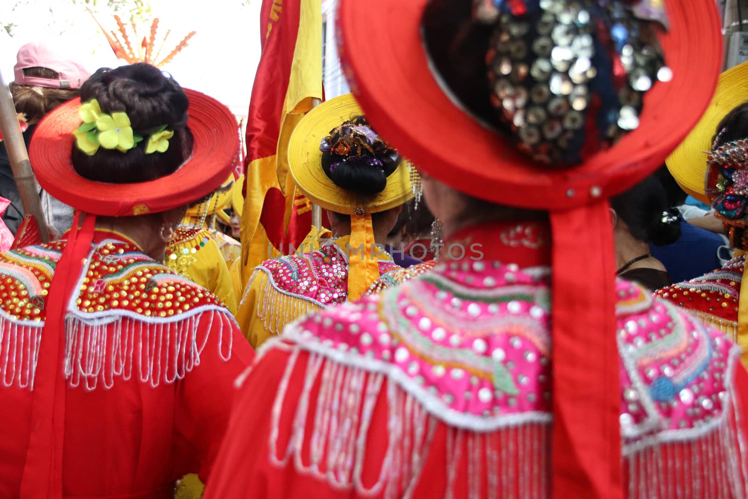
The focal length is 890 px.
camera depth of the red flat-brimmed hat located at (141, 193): 143 centimeters
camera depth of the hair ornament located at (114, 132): 141 centimeters
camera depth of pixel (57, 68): 215 centimeters
